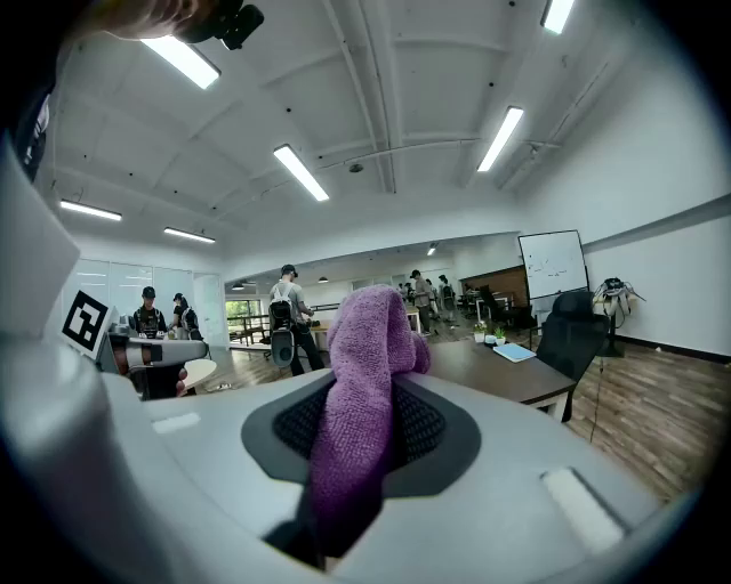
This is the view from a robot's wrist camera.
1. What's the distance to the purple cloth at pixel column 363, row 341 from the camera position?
That's 0.097 m.
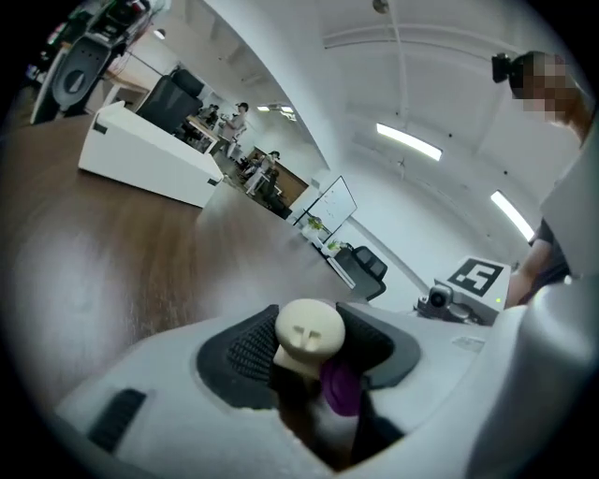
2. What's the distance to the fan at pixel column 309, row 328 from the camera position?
That's 0.074 m.
